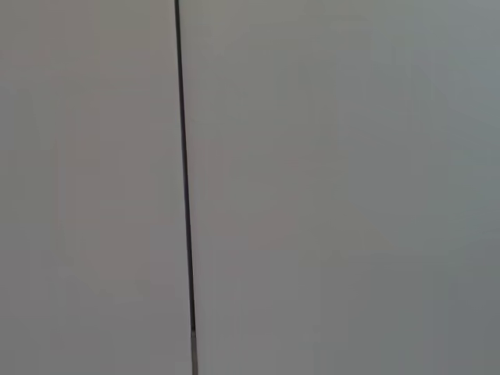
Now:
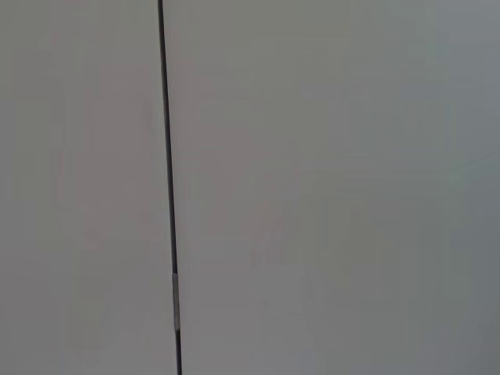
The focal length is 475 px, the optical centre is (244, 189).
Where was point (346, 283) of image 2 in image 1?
[360, 339]
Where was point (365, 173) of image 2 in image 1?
[374, 232]
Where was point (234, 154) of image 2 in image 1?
[250, 215]
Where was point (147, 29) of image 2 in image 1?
[170, 104]
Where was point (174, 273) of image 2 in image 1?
[192, 331]
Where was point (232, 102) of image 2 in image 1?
[247, 168]
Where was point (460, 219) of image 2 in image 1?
[467, 275]
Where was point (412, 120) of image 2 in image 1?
[416, 182]
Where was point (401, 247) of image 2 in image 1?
[412, 303]
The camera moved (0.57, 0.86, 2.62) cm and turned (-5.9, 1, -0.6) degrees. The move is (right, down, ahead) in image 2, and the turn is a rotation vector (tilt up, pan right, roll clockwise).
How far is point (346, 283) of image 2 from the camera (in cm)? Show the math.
Same point in image 1: (360, 339)
Lens distortion: small
Without the rotation = (360, 339) rotated by (5.9, -1, 0.6) degrees = (347, 287)
Shift in y = 287 - 283 = 4 px, too small to triangulate
Depth by eye ≈ 38.4 cm
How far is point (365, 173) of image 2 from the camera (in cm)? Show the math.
Same point in image 1: (374, 232)
Lens distortion: small
Without the rotation = (374, 232) rotated by (5.9, -1, 0.6) degrees = (364, 184)
Shift in y = 184 - 173 = 11 px
Pixels from centre = 184 - 189 = -5 px
Depth = (focal length · move down - pixels from centre · move ahead) / shift = (475 · 0.86 - (-5) · 2.62) / 11 = (408.5 - (-13.1)) / 11 = 421.6 / 11 = 38.3 cm
